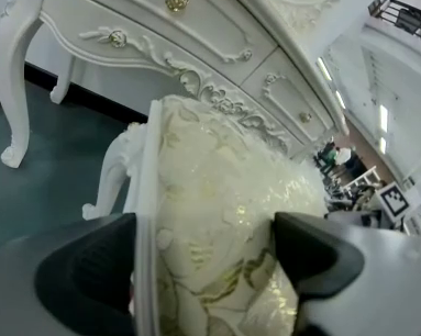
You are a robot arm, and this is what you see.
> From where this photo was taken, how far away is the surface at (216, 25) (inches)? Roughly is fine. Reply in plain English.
The surface at (216, 25) is at a depth of 8 in.
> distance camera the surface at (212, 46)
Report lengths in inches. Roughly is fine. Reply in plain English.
The distance from the camera to the surface at (212, 46) is 9 in.
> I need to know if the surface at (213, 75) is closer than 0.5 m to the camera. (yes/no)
Yes
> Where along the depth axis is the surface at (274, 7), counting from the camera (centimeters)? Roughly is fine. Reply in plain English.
The camera is separated from the surface at (274, 7) by 18 cm.
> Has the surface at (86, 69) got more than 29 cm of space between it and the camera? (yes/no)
Yes
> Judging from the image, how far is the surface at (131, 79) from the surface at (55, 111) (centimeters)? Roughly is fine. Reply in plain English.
A straight line from the surface at (131, 79) to the surface at (55, 111) would be 39 cm long.
